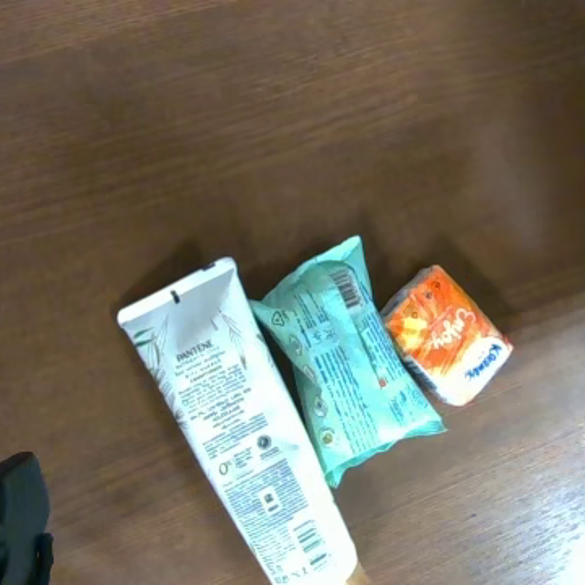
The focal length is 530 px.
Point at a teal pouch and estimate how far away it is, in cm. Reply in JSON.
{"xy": [366, 405], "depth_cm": 27.8}
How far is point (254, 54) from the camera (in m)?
0.33
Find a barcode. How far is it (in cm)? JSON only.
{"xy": [343, 278], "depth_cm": 27.9}
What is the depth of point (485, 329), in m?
0.31
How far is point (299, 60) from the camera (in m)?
0.34
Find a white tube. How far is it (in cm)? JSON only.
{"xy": [189, 325], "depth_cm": 28.3}
